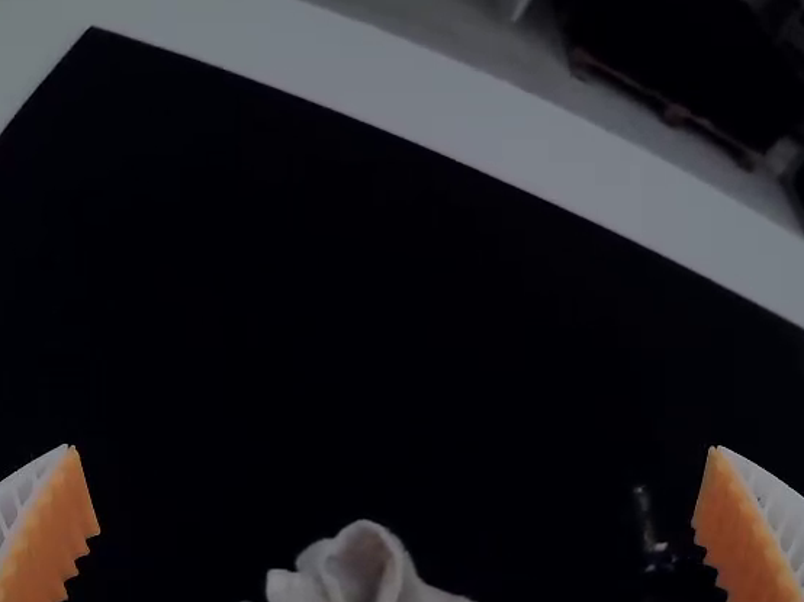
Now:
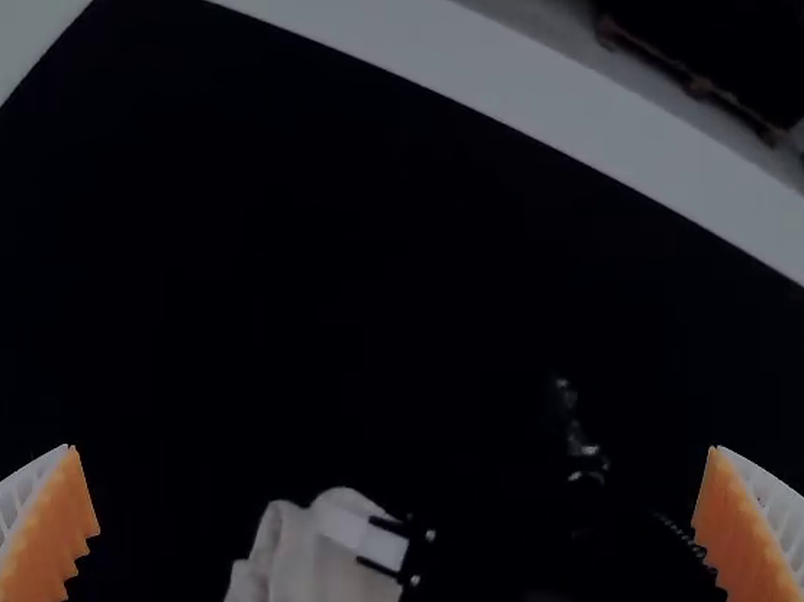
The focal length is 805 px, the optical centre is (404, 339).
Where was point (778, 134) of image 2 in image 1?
[755, 158]
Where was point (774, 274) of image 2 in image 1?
[747, 304]
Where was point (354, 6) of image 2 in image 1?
[322, 53]
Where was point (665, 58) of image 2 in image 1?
[639, 87]
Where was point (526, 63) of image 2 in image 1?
[494, 104]
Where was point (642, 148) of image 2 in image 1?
[611, 185]
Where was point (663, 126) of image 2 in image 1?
[633, 161]
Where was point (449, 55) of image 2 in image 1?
[416, 100]
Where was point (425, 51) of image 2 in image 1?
[393, 97]
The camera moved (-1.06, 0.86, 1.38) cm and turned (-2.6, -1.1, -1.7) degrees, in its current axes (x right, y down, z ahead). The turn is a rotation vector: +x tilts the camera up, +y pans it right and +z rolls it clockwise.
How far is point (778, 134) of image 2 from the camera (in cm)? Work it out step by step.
Same point in image 1: (755, 158)
Lens distortion: too large to triangulate
Estimated depth ~ 320.1 cm
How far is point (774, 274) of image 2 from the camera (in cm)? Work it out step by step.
Same point in image 1: (747, 304)
Lens distortion: too large to triangulate
Estimated depth ~ 94.1 cm
